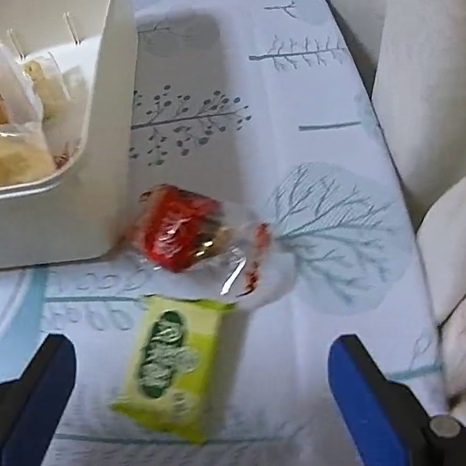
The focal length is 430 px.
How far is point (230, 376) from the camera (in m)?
0.209
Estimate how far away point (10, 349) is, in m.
0.230
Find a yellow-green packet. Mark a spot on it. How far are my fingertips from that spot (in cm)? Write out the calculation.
Where the fingertips would meet: pixel (205, 344), depth ~ 12.9 cm
Yellow-green packet: pixel (163, 393), depth ~ 19.2 cm
Ahead = object depth - fingertip depth = 19.2 - 12.9 = 6.3 cm
Right of the fingertips ~ -1.9 cm
Down from the fingertips ~ 4.3 cm
Total distance = sqrt(ahead**2 + right**2 + down**2) = sqrt(6.3**2 + (-1.9)**2 + 4.3**2) = 7.9 cm
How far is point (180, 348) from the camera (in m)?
0.202
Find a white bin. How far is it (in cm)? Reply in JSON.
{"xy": [70, 214], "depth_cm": 19.9}
